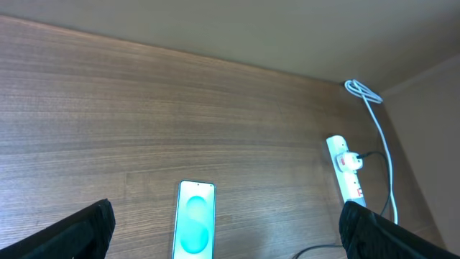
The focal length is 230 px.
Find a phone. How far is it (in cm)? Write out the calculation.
Location: (195, 209)
Endpoints: (175, 219), (214, 222)
Span in the image = √((214 - 175)² + (222 - 219)²) = 39 px
Actual span ≈ 7.0 cm
Distance from the camera = focal length × actual span / span in the image = 230 × 7.0 / 39 = 41.3 cm
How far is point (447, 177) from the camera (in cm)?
75.6
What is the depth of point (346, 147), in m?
0.66
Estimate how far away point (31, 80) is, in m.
0.38
